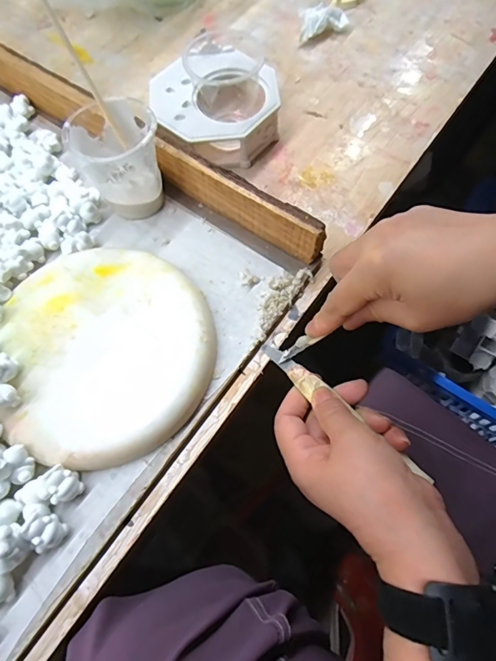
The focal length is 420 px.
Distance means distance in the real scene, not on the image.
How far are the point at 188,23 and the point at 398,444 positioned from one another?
50.3 cm

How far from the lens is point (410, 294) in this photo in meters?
0.234

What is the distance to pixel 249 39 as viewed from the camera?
1.524 ft

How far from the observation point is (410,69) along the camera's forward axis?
438 millimetres

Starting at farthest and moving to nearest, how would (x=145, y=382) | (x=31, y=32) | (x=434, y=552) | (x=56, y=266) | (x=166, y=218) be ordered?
(x=31, y=32), (x=166, y=218), (x=56, y=266), (x=145, y=382), (x=434, y=552)

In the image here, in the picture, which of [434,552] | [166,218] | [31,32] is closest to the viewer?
[434,552]

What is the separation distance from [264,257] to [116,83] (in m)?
0.270

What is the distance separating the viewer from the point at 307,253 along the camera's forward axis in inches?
12.91

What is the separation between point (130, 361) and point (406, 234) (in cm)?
19.4

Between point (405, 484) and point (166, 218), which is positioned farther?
point (166, 218)

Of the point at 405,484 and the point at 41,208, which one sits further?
the point at 41,208

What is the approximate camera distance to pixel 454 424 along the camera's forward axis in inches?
17.84

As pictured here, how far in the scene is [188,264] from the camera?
0.342 metres

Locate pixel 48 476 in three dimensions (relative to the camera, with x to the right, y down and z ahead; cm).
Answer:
(-12.4, 9.1, 26.2)

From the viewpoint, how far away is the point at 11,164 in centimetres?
37.6

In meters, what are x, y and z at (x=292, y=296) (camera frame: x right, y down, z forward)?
(0.035, -0.026, 0.327)

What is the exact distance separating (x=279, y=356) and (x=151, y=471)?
0.120 metres

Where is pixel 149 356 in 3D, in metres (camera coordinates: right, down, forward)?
(-0.068, 0.018, 0.290)

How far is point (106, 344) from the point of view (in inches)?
11.69

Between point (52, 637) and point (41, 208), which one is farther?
point (41, 208)

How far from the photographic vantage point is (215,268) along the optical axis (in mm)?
341

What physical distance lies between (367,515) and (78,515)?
18.0 centimetres

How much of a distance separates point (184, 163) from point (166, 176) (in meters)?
0.033
